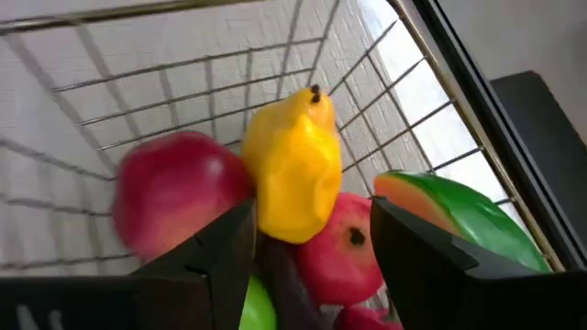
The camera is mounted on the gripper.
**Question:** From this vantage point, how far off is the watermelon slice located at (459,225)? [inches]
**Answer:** 4.9 in

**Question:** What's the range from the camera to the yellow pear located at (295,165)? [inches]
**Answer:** 5.5 in

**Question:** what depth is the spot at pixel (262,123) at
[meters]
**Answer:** 0.167 m

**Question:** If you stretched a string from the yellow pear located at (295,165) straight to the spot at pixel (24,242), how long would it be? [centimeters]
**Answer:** 18.9 cm

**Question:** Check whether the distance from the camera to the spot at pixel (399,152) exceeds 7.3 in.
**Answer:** yes

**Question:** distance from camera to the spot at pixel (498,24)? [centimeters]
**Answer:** 169.5 cm

